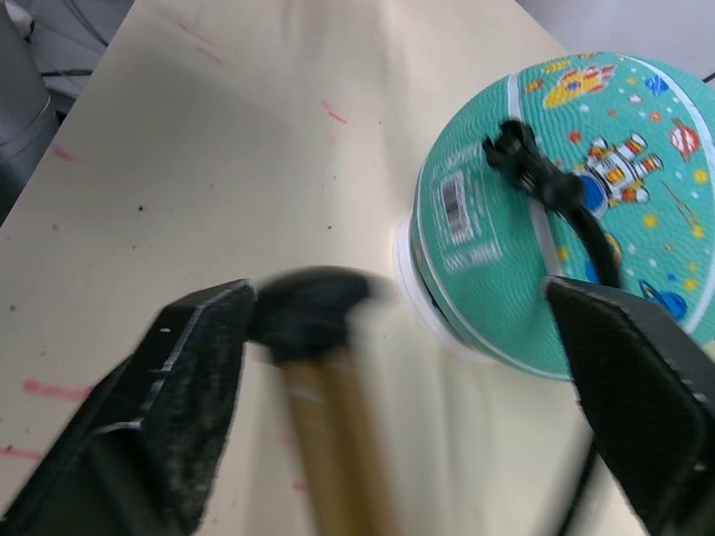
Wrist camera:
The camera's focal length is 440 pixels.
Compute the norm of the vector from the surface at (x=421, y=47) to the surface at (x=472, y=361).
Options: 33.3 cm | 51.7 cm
33.3 cm
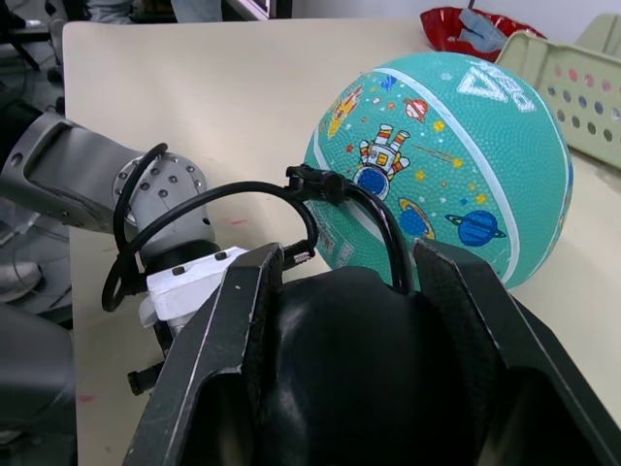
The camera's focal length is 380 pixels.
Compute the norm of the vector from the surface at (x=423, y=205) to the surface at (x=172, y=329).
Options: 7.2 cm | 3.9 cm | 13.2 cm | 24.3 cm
13.2 cm
